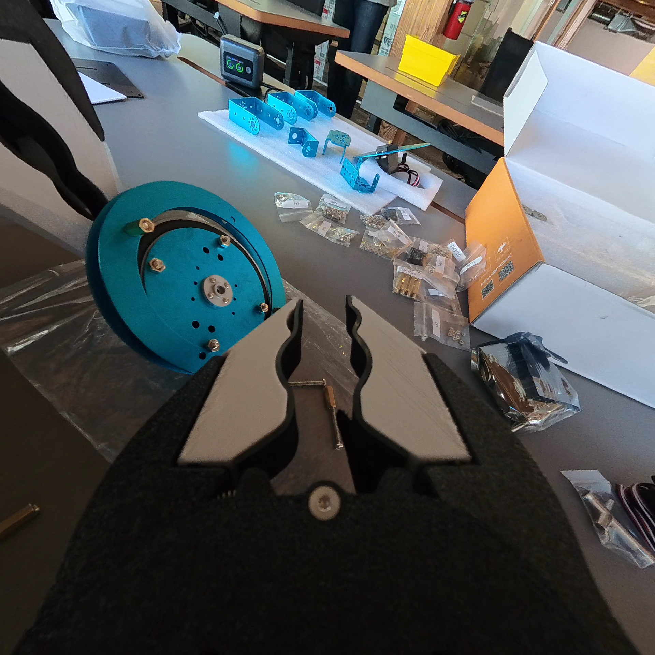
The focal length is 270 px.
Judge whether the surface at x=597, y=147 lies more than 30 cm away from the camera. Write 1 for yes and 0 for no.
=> 1
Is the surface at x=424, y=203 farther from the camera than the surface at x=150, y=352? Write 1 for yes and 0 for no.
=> 1
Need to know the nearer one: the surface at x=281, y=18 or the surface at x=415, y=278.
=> The surface at x=415, y=278.
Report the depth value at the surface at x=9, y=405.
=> 14.7 cm.
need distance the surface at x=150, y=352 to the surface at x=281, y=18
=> 176.8 cm.
